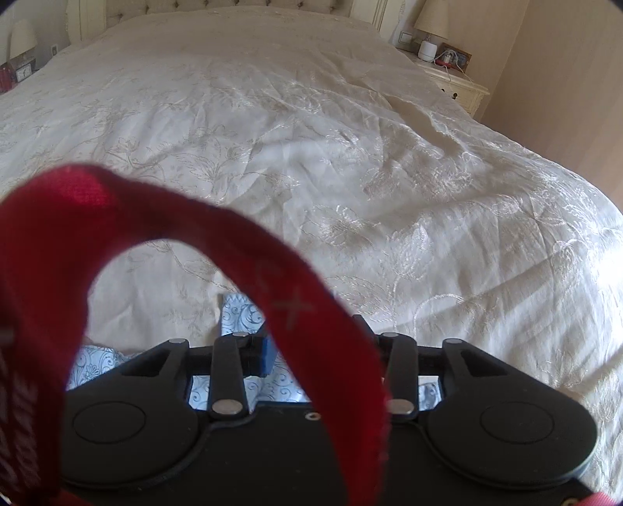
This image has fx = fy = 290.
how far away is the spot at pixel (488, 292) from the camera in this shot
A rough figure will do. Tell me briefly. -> The estimated depth of the spot at pixel (488, 292) from the camera is 239 mm.
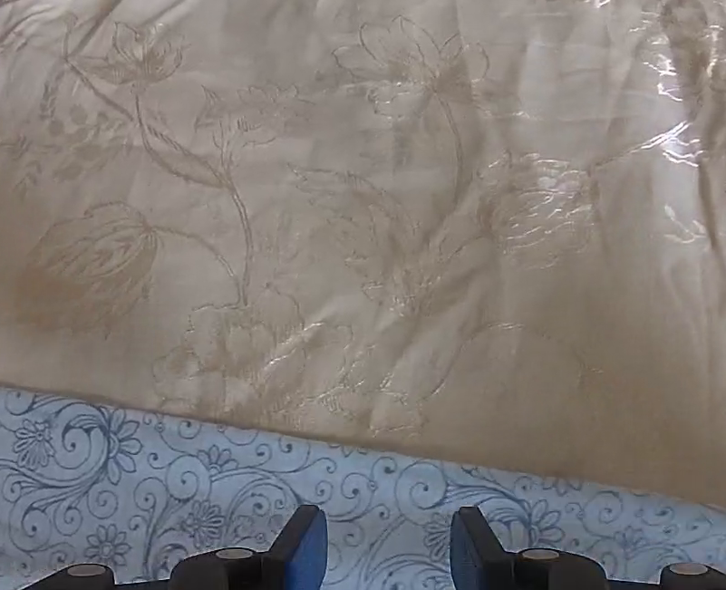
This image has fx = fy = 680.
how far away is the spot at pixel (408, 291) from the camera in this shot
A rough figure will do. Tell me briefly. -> The estimated depth of the spot at pixel (408, 291) from the camera is 249 mm.
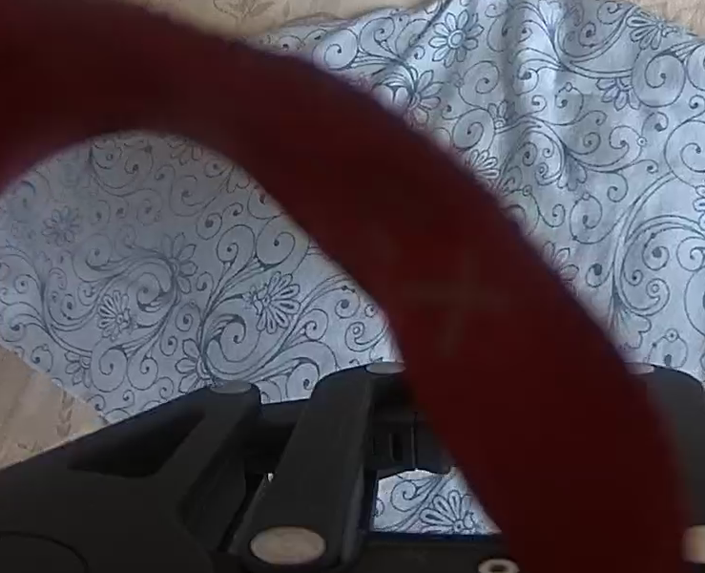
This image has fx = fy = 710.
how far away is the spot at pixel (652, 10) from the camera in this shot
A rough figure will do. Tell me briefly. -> The estimated depth of the spot at pixel (652, 10) from the camera is 209 mm.
